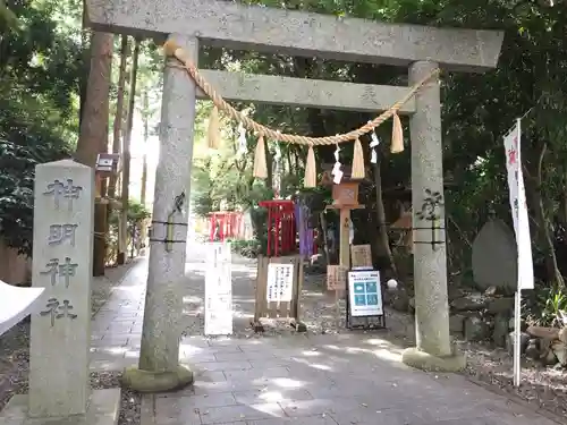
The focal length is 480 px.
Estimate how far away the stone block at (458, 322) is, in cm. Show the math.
Opposite edges: (457, 313), (457, 333)
Physical size: about 30.8 cm
Size in the image = 333 - 313 = 20 px
Distance from the camera = focal length * physical size / size in the image = 480 * 30.8 / 20 = 739.2 cm
